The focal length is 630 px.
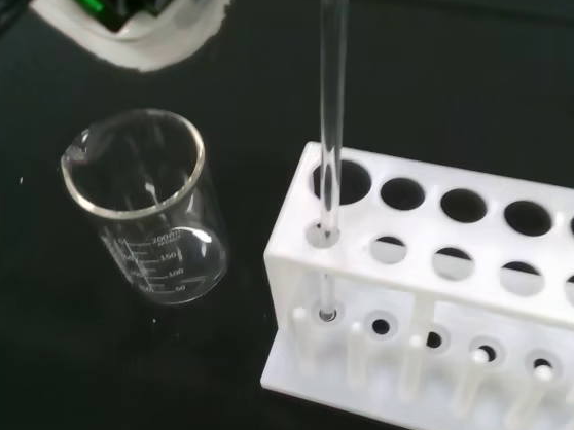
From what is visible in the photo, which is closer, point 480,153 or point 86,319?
point 86,319

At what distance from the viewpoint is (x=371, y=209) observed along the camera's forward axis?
292mm

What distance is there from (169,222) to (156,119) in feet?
0.189

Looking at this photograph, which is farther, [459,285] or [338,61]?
[459,285]

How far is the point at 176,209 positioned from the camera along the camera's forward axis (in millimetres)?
298

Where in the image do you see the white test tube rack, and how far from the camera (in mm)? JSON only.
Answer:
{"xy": [458, 302], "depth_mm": 266}

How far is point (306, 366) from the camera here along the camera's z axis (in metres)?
0.329

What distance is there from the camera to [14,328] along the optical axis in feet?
1.207

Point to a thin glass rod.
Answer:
[331, 96]

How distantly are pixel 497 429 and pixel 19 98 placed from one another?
0.397 meters

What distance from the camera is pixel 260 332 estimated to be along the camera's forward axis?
0.354 meters

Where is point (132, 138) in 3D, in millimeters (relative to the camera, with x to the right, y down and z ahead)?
(-81, -40, 331)

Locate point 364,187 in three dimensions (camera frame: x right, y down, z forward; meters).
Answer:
(0.041, -0.014, 0.330)

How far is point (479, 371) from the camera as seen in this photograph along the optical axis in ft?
0.908

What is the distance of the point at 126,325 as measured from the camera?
36.3 cm

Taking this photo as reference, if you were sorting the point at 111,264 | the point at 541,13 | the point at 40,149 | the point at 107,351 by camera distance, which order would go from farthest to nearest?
the point at 541,13 > the point at 40,149 > the point at 111,264 > the point at 107,351

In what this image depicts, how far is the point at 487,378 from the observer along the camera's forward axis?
325 millimetres

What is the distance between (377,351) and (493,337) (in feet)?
0.206

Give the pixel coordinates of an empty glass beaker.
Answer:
(152, 211)

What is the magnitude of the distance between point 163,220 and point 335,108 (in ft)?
0.374
